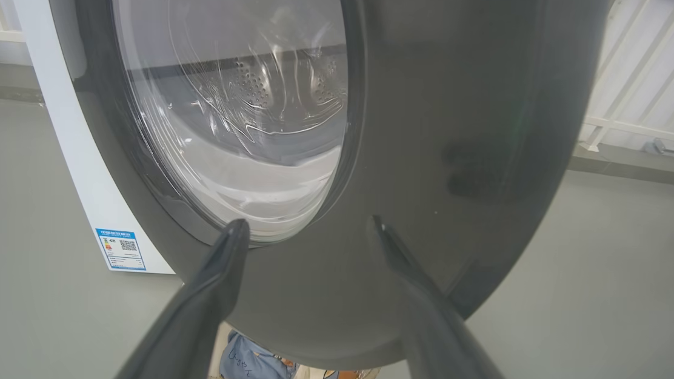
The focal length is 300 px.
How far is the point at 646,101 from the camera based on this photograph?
1.312m

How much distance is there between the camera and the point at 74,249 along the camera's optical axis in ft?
1.934

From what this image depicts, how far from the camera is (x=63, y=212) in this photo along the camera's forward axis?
0.659 metres

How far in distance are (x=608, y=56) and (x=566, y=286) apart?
3.314 ft

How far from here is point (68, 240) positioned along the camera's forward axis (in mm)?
602

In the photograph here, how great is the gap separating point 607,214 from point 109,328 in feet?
5.033

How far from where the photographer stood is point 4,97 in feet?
3.146

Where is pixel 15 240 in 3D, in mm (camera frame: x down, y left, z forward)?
(112, 687, 571)

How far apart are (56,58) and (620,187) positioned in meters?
1.902

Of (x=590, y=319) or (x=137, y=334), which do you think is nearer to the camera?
(x=137, y=334)

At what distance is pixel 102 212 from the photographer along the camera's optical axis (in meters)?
0.461

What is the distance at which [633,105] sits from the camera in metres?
1.321

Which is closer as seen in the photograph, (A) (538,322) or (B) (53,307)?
(B) (53,307)

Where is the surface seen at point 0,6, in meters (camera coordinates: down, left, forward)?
(-0.621, 1.136, 0.833)

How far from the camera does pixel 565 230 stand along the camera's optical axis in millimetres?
1006

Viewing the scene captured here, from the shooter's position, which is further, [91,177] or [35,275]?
[35,275]

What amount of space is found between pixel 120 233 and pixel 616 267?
1.261m

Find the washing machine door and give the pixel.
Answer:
(474, 143)
